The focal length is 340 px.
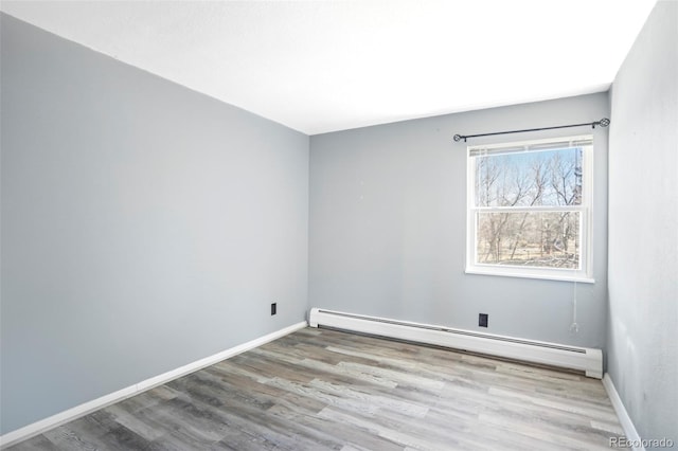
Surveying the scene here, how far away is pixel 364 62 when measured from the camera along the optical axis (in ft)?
7.72

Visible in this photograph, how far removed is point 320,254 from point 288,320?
84 cm

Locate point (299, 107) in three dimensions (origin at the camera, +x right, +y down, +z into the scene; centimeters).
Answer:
(-38, -113, 327)

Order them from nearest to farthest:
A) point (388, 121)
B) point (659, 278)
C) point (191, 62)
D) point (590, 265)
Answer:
point (659, 278) → point (191, 62) → point (590, 265) → point (388, 121)

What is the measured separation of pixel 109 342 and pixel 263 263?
1530mm

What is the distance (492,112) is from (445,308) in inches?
76.1

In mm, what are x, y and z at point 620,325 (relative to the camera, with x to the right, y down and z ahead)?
(1889, 672, 2303)

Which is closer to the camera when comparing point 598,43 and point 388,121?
point 598,43

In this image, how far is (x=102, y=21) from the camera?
1905 millimetres

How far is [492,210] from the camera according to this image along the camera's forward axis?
129 inches

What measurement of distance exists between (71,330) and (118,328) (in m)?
0.28

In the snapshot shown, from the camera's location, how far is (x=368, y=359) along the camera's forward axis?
3.10 metres

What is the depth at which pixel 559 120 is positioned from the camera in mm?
2932

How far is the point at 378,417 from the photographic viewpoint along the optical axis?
2.15 m

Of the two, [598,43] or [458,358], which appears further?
[458,358]

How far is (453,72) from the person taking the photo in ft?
8.16

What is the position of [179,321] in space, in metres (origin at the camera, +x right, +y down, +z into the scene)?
(-1.28, 0.77, 2.76)

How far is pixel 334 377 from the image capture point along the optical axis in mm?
2729

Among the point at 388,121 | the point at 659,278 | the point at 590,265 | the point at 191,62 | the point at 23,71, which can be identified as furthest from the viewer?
the point at 388,121

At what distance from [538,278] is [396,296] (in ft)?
4.42

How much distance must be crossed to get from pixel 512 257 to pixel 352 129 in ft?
7.12

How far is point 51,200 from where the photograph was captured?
6.64 ft

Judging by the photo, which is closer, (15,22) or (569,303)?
(15,22)
